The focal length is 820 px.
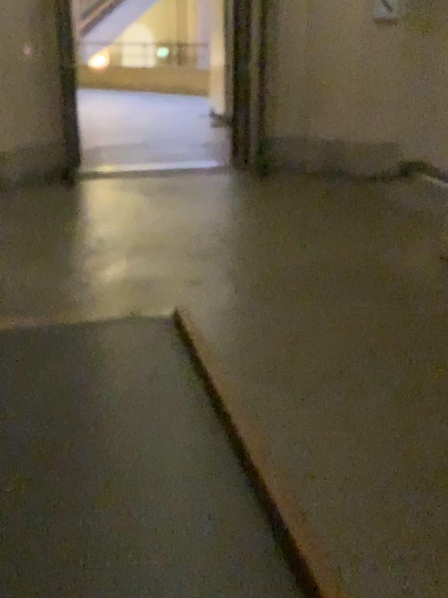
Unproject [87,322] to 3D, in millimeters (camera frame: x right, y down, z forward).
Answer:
(-660, 117, 3954)

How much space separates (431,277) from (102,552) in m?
3.16

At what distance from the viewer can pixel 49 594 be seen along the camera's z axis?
184cm

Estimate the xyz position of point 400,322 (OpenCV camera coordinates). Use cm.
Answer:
(86, 12, 405)

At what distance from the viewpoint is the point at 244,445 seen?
242cm

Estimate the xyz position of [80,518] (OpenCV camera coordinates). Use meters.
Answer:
(-0.38, 0.57, 2.16)

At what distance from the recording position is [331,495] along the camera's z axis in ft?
8.62

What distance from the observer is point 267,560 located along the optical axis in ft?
6.44

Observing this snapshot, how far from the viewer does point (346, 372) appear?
138 inches

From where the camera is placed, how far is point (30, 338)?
3708 millimetres

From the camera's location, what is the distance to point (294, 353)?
145 inches

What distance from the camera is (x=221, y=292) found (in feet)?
14.6

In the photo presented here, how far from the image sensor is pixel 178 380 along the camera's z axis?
3154 millimetres
